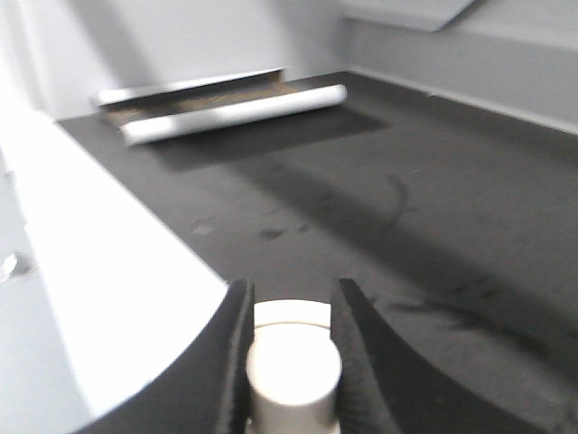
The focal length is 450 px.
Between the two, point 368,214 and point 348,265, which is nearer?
point 348,265

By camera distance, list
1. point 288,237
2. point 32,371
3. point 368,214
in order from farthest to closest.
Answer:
1. point 32,371
2. point 368,214
3. point 288,237

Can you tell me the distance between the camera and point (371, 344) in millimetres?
82

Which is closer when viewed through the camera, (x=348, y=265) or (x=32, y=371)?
(x=348, y=265)

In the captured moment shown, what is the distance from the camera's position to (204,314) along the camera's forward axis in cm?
35.2

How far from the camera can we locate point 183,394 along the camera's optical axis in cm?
6.9

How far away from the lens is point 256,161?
653 millimetres

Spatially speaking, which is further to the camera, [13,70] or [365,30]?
[365,30]

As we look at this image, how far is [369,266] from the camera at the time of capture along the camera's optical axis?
1.462ft

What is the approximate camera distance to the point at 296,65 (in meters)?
1.063

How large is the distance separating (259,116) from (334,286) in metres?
0.696

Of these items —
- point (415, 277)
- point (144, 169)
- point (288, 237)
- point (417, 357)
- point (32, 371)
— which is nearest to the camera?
point (417, 357)

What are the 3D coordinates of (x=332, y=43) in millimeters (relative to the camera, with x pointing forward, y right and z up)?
(1112, 112, 395)

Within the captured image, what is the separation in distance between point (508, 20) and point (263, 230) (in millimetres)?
668

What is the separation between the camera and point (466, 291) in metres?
0.419

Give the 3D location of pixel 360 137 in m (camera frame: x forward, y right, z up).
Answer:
(0.755, 0.124, 0.109)

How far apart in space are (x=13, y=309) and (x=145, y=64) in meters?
0.937

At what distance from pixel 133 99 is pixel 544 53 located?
74.4 centimetres

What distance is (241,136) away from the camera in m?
0.734

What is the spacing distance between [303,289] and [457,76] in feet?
2.400

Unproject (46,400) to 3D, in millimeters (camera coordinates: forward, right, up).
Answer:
(1118, -600, -495)

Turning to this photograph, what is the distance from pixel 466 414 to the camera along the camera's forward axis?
0.062 metres

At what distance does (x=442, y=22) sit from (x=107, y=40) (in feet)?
2.132
